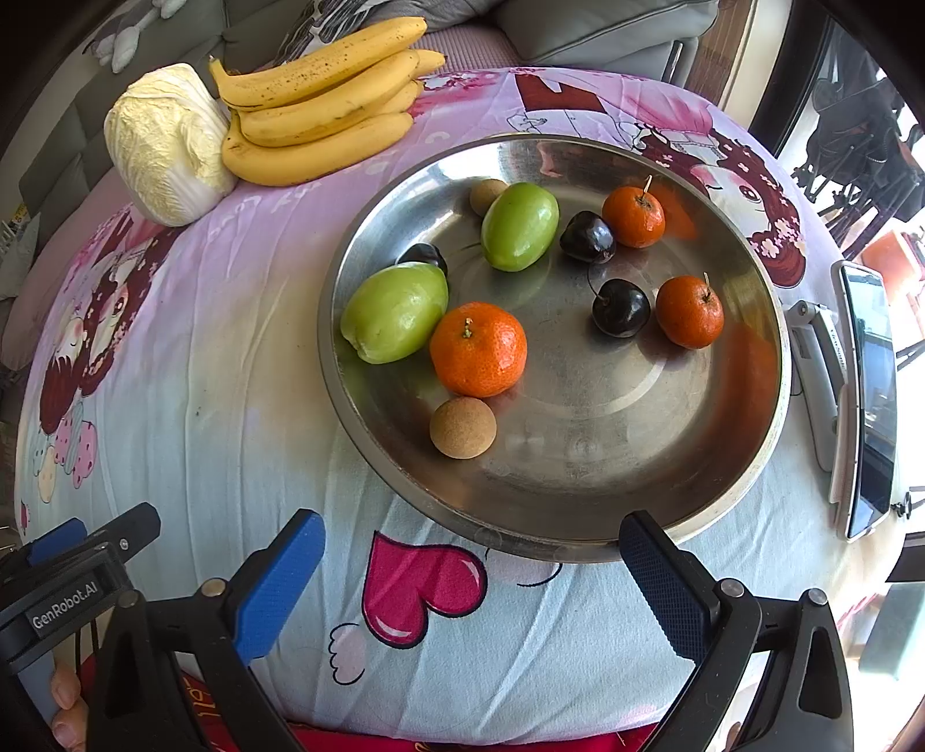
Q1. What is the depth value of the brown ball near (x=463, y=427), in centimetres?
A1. 14

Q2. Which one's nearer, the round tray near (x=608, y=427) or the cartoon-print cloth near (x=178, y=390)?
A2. round tray

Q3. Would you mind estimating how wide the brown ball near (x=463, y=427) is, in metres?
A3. 0.03

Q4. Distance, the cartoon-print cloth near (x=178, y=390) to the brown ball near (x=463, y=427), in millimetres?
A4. 201

